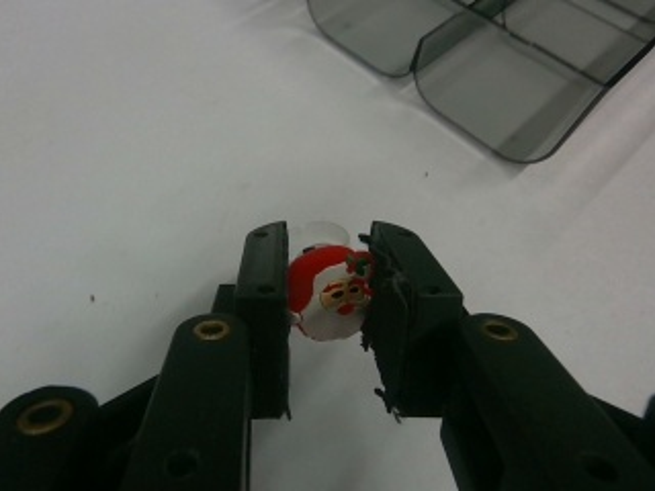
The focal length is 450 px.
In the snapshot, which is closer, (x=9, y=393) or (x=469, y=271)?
(x=9, y=393)

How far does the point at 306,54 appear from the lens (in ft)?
0.64

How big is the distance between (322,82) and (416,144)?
0.05 meters

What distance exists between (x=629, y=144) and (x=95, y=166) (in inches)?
8.18

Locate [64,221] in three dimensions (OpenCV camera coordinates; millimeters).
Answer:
(-92, -8, 148)

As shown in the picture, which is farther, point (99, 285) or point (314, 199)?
point (314, 199)

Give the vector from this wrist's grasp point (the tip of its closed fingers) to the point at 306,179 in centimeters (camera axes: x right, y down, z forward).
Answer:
(-0.7, -3.2, 5.1)

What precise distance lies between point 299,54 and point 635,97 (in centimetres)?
14.3

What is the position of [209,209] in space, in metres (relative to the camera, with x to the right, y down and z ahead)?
(-0.042, -0.013, 0.155)

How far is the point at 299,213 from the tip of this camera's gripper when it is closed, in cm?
4.8

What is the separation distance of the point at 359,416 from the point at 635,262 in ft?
0.36

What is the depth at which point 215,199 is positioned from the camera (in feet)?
0.52

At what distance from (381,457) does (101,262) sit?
0.11 m

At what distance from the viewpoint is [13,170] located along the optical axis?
15.5 cm

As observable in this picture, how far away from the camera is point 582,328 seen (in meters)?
0.15

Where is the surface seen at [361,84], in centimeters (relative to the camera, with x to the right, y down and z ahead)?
(1.4, -6.8, 18.9)

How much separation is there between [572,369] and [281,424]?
8.9 centimetres

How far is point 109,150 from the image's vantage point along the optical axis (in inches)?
6.44

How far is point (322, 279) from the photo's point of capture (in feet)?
0.29

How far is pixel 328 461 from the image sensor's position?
4.80 inches

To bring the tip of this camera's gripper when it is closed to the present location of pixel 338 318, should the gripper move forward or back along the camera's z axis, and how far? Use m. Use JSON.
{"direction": "back", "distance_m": 0.020}

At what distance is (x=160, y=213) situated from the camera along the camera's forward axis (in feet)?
0.50

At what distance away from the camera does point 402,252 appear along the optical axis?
87mm

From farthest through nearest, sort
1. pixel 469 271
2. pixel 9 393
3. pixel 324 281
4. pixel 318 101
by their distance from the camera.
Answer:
pixel 318 101 > pixel 469 271 > pixel 9 393 > pixel 324 281

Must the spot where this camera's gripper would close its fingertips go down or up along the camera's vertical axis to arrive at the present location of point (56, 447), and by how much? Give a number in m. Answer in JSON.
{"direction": "down", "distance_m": 0.017}

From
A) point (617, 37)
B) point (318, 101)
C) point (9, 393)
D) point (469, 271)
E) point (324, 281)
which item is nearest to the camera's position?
point (324, 281)

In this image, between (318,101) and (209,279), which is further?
(318,101)
